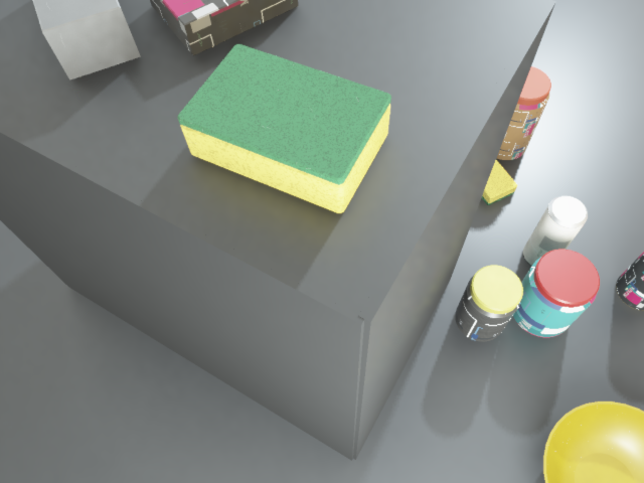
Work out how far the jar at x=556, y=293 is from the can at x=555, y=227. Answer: 0.101 meters
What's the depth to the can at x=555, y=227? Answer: 0.762 meters
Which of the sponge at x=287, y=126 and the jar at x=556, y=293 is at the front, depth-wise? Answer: The sponge
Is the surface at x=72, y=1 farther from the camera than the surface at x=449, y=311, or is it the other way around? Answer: The surface at x=449, y=311
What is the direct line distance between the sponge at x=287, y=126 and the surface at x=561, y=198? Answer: 0.567 meters
